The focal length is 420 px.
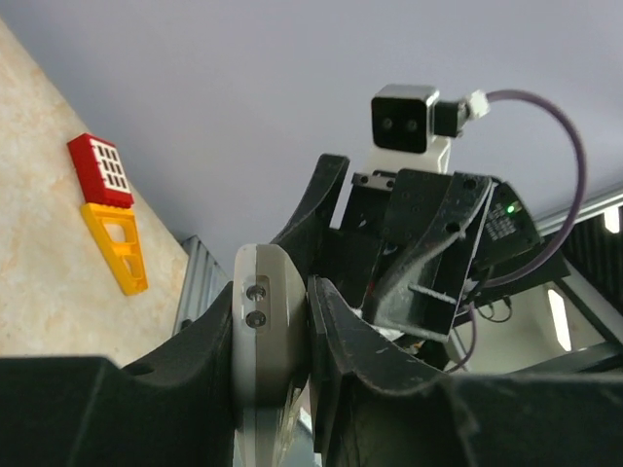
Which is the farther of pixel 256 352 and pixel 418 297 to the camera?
pixel 418 297

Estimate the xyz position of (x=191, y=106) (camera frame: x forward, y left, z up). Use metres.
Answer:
(0.667, 0.195, 0.205)

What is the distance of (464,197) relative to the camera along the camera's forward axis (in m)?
0.252

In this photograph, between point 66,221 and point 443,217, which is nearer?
point 443,217

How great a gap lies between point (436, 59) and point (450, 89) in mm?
56

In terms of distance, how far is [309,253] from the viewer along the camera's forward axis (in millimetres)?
274

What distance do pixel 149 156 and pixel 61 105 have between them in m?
0.163

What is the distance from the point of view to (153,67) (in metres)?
0.626

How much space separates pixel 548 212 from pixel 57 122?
35.09 inches

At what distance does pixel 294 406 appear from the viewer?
0.119 meters

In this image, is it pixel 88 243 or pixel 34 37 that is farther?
pixel 34 37

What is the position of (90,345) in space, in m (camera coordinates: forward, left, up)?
(0.439, 0.241, -0.123)

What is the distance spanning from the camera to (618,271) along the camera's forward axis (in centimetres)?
326.4

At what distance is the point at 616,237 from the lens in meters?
3.272

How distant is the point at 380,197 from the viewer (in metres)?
0.306

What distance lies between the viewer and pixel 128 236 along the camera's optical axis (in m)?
0.579

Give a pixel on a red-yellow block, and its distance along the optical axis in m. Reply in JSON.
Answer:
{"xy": [109, 209], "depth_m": 0.547}

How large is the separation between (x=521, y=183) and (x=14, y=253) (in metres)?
0.825
